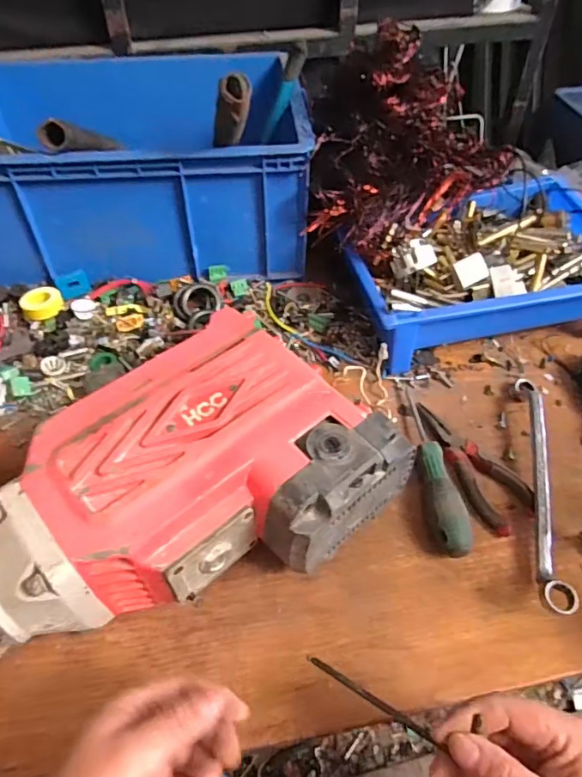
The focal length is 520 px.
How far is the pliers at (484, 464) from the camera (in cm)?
50.3
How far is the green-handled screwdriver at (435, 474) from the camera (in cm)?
49.8
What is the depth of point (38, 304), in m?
0.620
